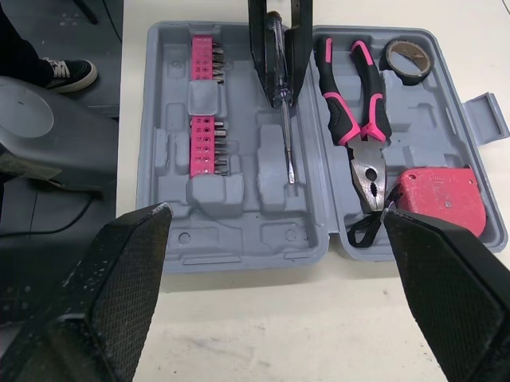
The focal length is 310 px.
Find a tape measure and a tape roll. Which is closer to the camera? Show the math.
Tape measure: at (442, 199), depth ≈ 21.2 cm
Tape roll: at (406, 77), depth ≈ 25.6 cm
Comparison: 21.2 < 25.6
Closer: tape measure
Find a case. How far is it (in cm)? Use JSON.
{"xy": [238, 243], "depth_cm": 20.5}
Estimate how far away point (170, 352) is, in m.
0.19
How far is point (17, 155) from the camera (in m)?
0.29
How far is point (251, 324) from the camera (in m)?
0.20
